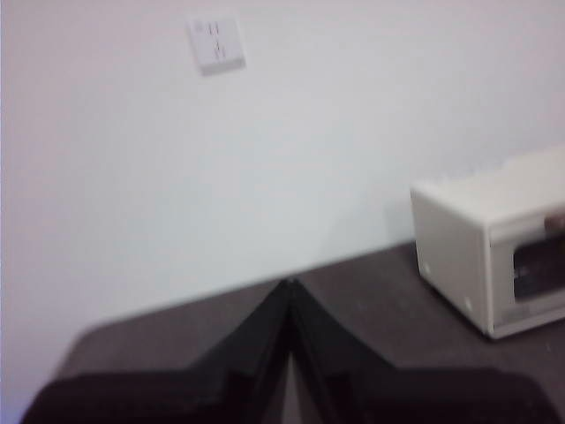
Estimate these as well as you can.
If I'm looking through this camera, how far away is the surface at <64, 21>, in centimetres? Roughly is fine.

The depth is 70 cm.

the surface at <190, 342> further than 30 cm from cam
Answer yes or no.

Yes

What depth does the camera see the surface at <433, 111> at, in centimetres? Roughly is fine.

About 85 cm from the camera.

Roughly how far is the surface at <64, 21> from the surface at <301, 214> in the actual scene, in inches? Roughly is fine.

I'd say 22 in.

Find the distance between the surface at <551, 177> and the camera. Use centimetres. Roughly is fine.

Approximately 58 cm.

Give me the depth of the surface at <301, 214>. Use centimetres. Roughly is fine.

88 cm.

